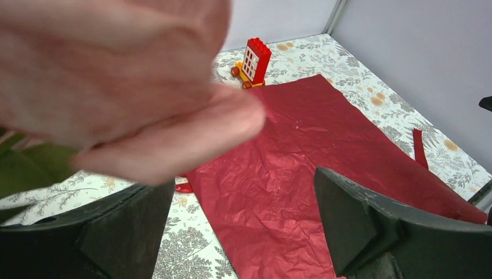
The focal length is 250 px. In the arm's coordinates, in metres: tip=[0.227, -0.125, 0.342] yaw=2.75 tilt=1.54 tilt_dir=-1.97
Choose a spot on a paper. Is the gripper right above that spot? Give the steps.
Paper: pixel (253, 189)
Going straight down, the gripper lands at: (208, 276)
Error right in the picture ≈ 0.076 m
Error up in the picture ≈ 0.164 m
Picture right, in the arm's axes = (cos(yaw), sin(yaw)) = (cos(2.75), sin(2.75)) = (-0.924, 0.382)
Picture up, in the arm's axes = (-sin(yaw), cos(yaw)) = (-0.382, -0.924)
Move = error right × picture right + error up × picture up = 0.076 × (-0.924, 0.382) + 0.164 × (-0.382, -0.924) = (-0.133, -0.123) m
Goal = tip + move = (0.227, -0.125) + (-0.133, -0.123) = (0.094, -0.248) m
Distance to move = √((-0.133)² + (-0.123)²) = 0.181 m
Lined up (within 0.02 m)? 0.181 ≥ 0.02, so no
